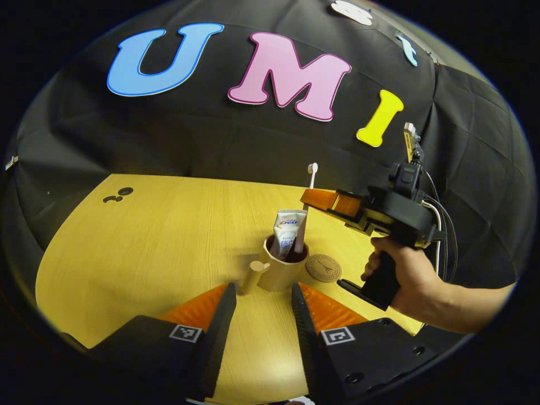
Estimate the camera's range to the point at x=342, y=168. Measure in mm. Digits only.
705
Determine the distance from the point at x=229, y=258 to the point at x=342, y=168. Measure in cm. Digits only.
60.7
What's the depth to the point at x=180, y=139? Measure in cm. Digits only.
47.2
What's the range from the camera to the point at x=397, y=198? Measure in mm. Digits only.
155
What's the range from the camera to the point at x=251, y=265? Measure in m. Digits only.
0.238
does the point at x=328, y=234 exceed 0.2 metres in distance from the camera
yes
